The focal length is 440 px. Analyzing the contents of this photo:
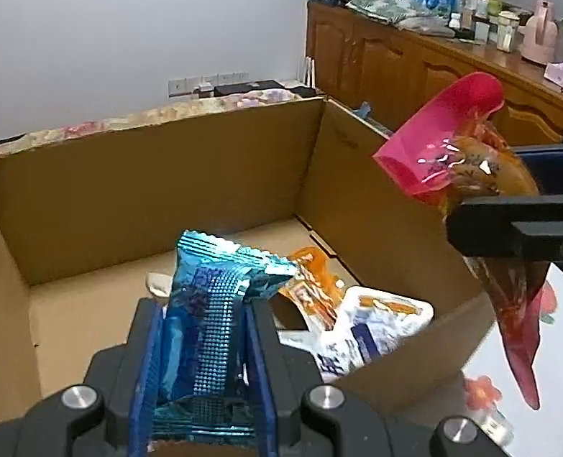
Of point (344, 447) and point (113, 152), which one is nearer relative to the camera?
point (344, 447)

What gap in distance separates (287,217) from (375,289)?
0.12 meters

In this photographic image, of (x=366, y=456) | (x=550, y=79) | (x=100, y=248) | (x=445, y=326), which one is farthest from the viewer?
(x=550, y=79)

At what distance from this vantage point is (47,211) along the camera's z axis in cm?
30.3

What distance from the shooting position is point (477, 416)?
0.918 ft

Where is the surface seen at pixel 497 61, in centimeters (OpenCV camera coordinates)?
(77.3, -55.3, 132.8)

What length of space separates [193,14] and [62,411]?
81.50 inches

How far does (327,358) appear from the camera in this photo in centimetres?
28.0

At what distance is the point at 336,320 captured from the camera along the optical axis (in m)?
0.32

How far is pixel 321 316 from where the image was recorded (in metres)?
0.32

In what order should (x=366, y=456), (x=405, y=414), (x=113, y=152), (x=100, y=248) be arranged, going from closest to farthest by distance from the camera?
1. (x=366, y=456)
2. (x=405, y=414)
3. (x=113, y=152)
4. (x=100, y=248)

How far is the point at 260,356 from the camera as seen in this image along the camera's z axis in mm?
98

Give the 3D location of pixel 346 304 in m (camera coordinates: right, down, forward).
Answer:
(0.049, 0.056, 0.323)

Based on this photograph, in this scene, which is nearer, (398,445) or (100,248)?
(398,445)

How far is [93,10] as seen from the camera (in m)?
1.60

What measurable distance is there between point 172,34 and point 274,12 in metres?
0.54

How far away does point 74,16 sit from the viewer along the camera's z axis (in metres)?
1.57

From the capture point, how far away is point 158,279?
32.8cm

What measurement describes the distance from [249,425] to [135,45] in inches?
78.84

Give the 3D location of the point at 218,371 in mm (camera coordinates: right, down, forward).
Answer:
(-15, 37, 109)

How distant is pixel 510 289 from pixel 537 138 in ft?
4.40

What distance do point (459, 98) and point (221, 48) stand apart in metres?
2.08

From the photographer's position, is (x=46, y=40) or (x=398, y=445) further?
(x=46, y=40)
